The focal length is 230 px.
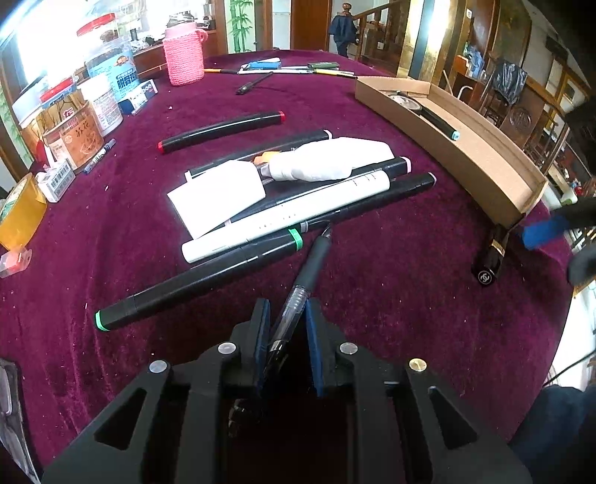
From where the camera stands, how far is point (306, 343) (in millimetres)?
118

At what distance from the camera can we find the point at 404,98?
0.277 meters

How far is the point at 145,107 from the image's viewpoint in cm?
30.5

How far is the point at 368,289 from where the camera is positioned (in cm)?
13.6

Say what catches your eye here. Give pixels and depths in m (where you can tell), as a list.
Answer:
- yellow tape roll (19,209)
- tray (484,156)
- pink cup (184,56)
- clear-barrelled black pen (307,268)
- red-capped marker (224,130): 0.223 m
- lipstick (490,257)

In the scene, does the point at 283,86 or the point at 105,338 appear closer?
the point at 105,338

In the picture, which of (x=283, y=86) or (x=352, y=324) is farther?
(x=283, y=86)

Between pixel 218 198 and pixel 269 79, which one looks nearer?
pixel 218 198

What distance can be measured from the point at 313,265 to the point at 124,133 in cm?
33.9

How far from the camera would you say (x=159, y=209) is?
0.169 meters

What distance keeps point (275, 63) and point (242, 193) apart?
43.7cm

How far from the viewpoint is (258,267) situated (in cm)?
13.6

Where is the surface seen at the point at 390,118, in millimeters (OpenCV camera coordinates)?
(142, -171, 255)

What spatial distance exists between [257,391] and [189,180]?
161 millimetres

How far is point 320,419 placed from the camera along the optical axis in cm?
9.3

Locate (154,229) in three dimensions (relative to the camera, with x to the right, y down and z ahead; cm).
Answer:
(-10.3, -1.2, 15.8)

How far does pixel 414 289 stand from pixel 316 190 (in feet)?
0.307

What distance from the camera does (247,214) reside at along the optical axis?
0.144 m
